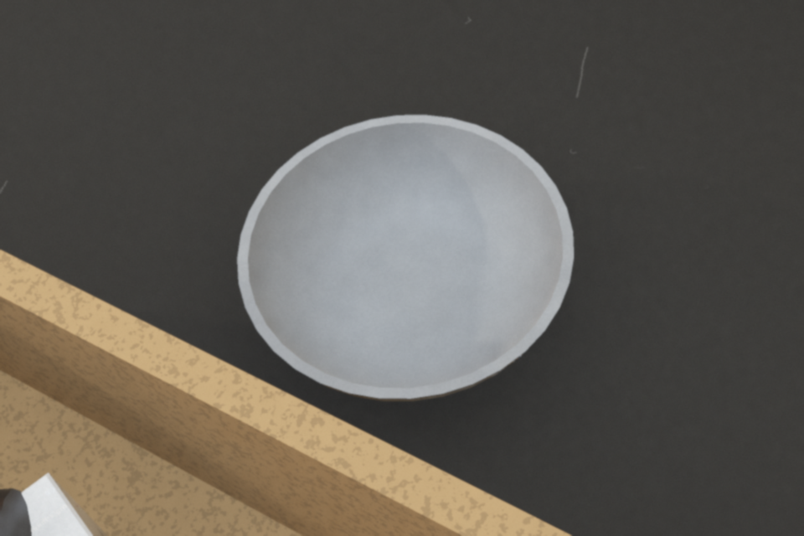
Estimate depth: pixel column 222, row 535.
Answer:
About 299 millimeters
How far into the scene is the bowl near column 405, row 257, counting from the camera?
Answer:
About 340 millimeters
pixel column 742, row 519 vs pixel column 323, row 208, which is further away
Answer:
Pixel column 323, row 208
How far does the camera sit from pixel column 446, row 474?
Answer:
About 227 millimeters
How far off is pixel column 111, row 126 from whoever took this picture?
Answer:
About 383 millimeters
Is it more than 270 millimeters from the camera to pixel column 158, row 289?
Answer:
Yes
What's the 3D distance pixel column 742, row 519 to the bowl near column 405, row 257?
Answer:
About 121 millimeters
